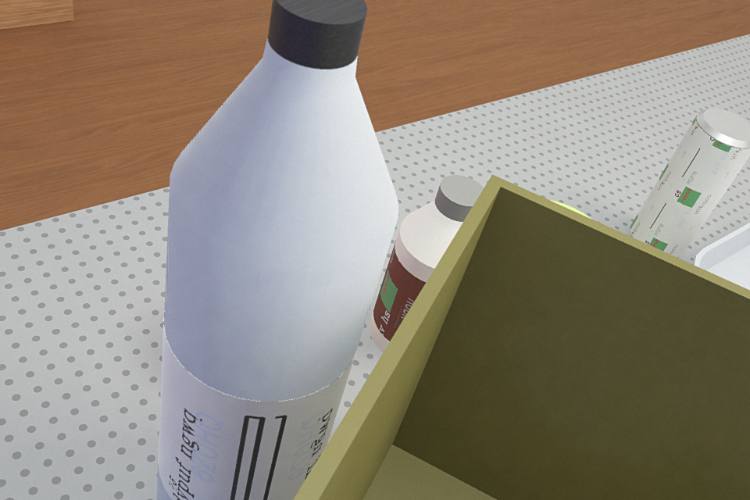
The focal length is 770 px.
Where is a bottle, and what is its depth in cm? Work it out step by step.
Position in the image: (271, 264)
Edge pixels: (167, 246), (386, 255)
Size in the image = √((386 - 167)² + (255 - 246)²) = 219 px
Physical size ≈ 8.2 cm
Depth = focal length · physical size / size in the image = 770 · 8.2 / 219 = 28.8 cm
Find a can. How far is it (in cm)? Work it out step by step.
Position in the image: (693, 180)
Edge pixels: (666, 165), (721, 197)
Size in the image = √((721 - 666)² + (197 - 165)²) = 64 px
Physical size ≈ 5.2 cm
Depth = focal length · physical size / size in the image = 770 · 5.2 / 64 = 62.6 cm
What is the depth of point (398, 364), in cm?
26.4
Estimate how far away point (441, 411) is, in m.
0.455
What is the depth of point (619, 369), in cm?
38.0
